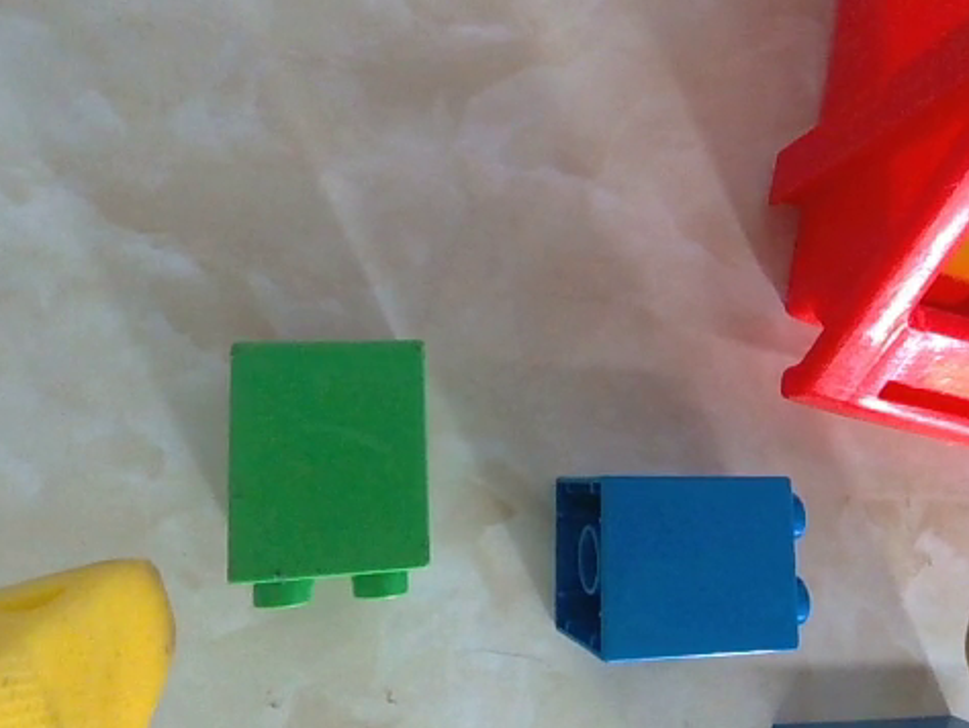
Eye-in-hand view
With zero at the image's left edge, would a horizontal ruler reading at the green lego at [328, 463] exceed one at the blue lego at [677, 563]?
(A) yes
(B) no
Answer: (B) no
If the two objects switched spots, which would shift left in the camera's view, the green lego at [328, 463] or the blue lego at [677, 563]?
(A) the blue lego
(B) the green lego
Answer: (A) the blue lego
